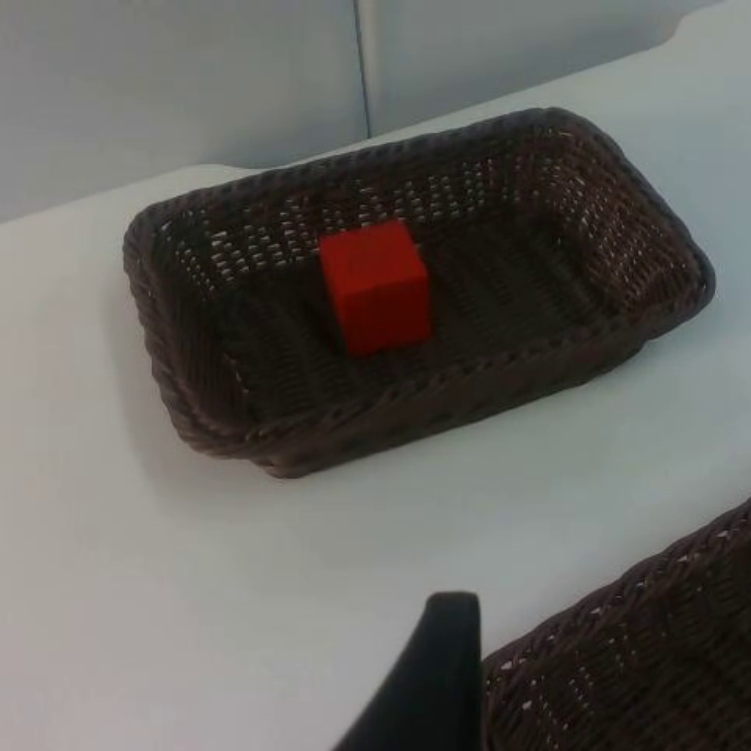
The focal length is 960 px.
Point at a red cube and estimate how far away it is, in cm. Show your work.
Pixel: (371, 265)
Edge pixels: (364, 229), (393, 347)
Span in the image = √((393 - 364)² + (347 - 229)²) = 122 px
Actual span ≈ 6.8 cm
Distance = focal length · actual span / span in the image = 960 · 6.8 / 122 = 53.5 cm
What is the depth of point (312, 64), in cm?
66.8
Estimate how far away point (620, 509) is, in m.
0.502
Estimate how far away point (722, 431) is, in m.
0.535
